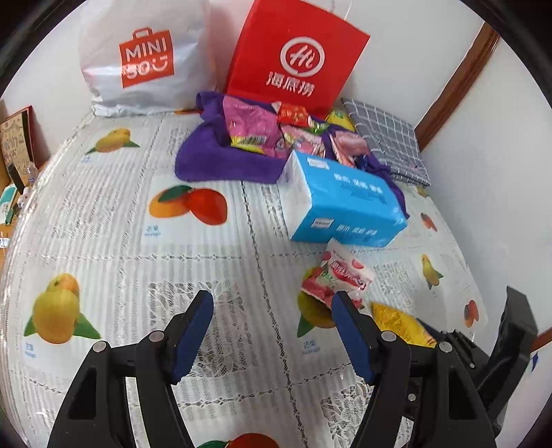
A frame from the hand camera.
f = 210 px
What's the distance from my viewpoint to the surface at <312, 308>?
185 millimeters

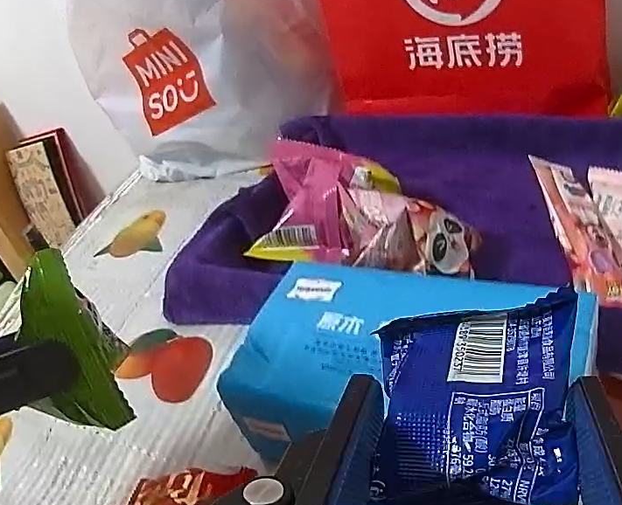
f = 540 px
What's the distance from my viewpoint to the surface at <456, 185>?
396 millimeters

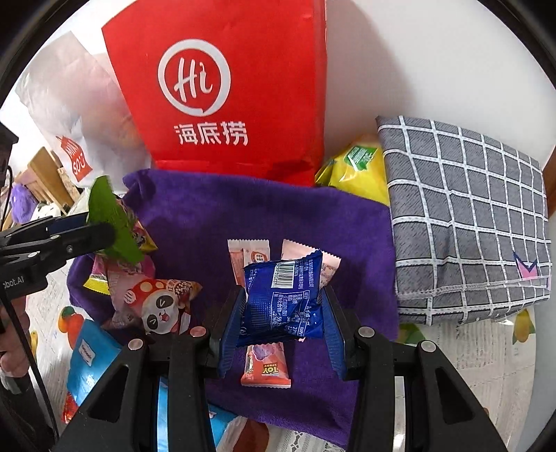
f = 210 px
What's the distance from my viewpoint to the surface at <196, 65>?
133 millimeters

